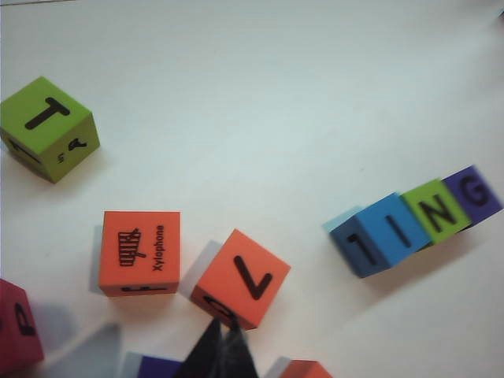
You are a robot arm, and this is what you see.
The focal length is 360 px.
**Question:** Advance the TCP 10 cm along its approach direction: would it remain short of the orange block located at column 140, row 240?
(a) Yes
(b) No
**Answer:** a

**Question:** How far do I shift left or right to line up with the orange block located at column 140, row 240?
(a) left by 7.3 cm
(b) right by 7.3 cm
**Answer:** a

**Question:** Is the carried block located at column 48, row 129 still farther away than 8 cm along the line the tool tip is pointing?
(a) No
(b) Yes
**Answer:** b

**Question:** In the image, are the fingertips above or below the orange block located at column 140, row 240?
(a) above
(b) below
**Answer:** b

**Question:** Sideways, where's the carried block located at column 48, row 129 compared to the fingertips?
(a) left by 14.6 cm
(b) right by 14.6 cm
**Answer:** a

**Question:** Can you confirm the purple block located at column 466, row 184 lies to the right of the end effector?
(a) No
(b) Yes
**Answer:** b

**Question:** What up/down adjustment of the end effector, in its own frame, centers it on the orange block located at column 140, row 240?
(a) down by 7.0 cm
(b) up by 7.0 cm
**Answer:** a

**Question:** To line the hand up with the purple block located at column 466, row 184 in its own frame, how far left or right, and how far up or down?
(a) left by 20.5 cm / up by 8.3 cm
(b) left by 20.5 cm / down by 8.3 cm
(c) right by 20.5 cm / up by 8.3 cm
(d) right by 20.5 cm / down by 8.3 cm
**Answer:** d

